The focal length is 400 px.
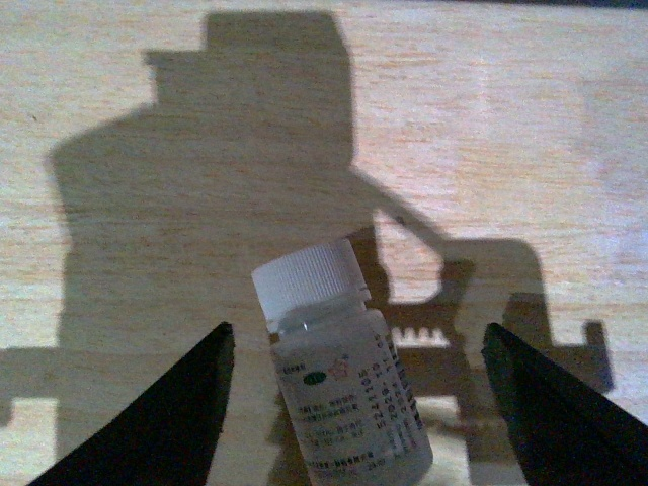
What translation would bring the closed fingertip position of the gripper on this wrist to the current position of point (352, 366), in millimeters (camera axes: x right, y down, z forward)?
(-2, 3, -14)

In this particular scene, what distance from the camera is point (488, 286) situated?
11.8cm

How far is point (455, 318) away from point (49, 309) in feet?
0.39

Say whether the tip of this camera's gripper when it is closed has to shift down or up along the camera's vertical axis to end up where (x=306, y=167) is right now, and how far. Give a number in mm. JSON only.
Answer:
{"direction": "up", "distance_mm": 47}

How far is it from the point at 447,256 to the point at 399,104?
0.05m

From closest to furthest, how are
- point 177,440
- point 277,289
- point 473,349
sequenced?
point 177,440 → point 277,289 → point 473,349

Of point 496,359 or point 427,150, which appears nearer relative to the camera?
point 496,359

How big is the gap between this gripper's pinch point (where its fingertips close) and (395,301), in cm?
2.2

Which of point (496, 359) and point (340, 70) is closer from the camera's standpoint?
point (496, 359)

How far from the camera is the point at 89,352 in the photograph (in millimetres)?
116

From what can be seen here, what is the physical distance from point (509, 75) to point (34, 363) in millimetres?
168

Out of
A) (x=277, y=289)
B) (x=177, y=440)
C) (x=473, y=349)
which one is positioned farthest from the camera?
(x=473, y=349)

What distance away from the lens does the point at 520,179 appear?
0.12 meters

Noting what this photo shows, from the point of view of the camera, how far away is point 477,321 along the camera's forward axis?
0.12m

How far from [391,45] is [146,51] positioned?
78 millimetres

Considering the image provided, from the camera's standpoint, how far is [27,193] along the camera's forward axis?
0.12m

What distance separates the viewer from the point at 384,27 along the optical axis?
129 mm

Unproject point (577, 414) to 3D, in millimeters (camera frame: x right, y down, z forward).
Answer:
(45, 30, 71)

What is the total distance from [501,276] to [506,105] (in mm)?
53

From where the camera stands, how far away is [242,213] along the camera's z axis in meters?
0.12

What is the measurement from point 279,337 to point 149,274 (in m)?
0.05

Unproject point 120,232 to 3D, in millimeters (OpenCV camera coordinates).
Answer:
(-61, -5, 121)

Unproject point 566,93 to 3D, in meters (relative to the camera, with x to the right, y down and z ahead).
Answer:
(0.076, -0.048, 0.125)

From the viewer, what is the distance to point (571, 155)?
12.2cm

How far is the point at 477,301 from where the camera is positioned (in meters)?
0.12

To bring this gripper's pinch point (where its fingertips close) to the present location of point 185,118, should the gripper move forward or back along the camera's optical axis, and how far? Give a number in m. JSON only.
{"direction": "forward", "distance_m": 0.024}
